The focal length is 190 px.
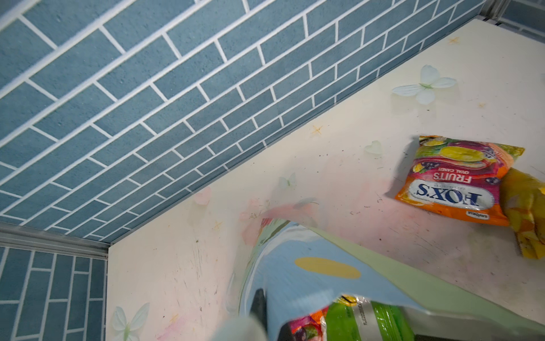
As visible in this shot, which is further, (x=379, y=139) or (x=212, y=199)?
(x=212, y=199)

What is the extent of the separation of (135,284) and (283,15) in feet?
2.036

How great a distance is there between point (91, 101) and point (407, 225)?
56.4 centimetres

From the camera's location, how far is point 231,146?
1.615 feet

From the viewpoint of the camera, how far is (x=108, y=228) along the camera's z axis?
21.09 inches

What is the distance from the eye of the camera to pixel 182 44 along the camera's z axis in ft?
0.972

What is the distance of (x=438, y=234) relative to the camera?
31.8 cm

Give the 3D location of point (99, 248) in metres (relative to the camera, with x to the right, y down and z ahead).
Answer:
(-0.481, 0.166, 0.554)

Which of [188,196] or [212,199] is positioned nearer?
[212,199]

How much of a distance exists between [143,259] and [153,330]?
159 mm

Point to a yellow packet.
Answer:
(528, 212)

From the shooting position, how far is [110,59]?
276mm

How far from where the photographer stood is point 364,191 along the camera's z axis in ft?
1.260

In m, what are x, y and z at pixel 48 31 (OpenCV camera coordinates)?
(-0.264, -0.179, 0.235)

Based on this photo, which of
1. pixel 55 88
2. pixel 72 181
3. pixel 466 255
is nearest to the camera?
pixel 55 88

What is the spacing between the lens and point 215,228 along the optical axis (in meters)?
0.460

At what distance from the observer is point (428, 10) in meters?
0.426

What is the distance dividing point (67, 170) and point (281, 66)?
18.00 inches
